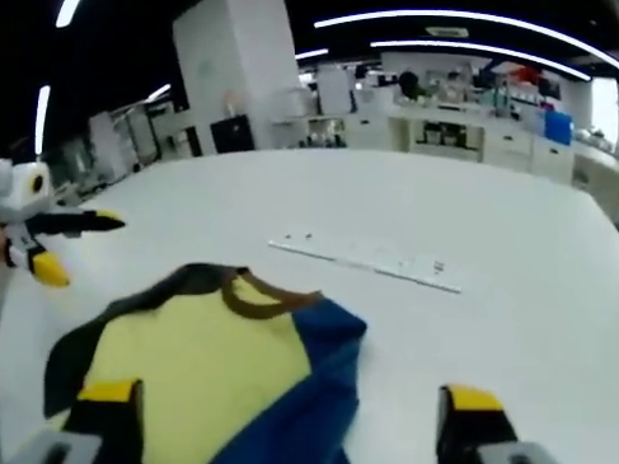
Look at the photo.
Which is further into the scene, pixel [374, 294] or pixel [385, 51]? Pixel [385, 51]
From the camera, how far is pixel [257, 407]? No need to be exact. 0.18 m
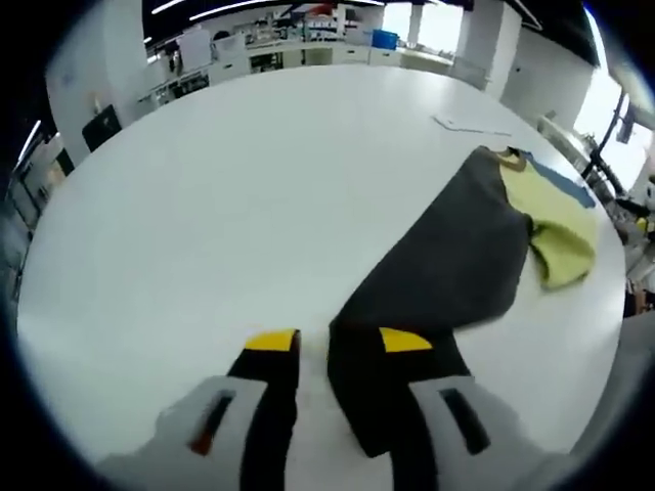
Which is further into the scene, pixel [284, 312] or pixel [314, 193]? Pixel [314, 193]
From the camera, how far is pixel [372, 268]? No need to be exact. 0.16 m
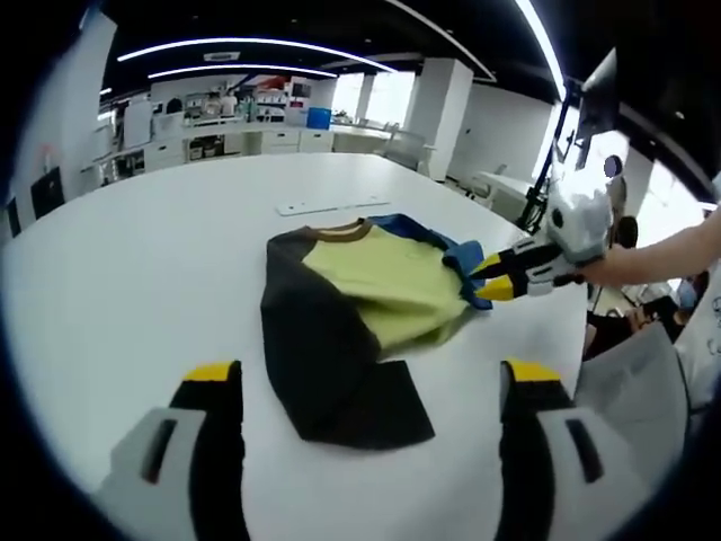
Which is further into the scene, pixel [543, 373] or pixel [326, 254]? Pixel [326, 254]
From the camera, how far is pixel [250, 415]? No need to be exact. 0.16 m
